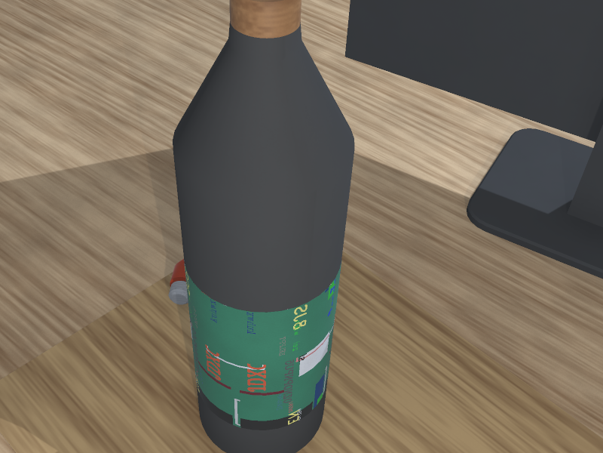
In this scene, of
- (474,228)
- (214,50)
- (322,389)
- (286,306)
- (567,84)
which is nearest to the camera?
(286,306)

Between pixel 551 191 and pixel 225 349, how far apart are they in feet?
1.33

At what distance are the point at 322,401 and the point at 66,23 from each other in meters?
0.62

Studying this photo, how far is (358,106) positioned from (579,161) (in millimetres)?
233

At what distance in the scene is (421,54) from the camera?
66.9cm

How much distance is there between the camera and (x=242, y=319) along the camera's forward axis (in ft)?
1.24

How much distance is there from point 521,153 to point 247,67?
0.48 meters

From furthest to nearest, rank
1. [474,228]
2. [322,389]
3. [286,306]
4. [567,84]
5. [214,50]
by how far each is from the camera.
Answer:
[214,50]
[474,228]
[567,84]
[322,389]
[286,306]

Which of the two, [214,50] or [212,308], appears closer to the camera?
[212,308]

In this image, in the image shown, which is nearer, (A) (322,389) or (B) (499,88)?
(A) (322,389)

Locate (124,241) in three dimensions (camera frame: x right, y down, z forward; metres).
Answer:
(-0.152, 0.013, 0.622)

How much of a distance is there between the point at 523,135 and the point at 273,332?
1.495ft

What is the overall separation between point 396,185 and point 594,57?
20.5 centimetres

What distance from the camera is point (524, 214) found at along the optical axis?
2.148 feet

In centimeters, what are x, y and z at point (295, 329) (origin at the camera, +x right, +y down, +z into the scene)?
(-0.3, 5.5, 38.9)

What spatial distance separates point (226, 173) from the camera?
319 millimetres

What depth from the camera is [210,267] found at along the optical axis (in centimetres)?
36.1

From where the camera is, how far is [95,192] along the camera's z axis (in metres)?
0.67

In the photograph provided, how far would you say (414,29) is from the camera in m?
0.66

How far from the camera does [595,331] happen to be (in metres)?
0.57

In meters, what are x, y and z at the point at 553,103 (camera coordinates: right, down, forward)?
(0.219, -0.107, 0.630)

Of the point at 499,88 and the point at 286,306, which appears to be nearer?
the point at 286,306

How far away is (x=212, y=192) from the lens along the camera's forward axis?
0.32 meters
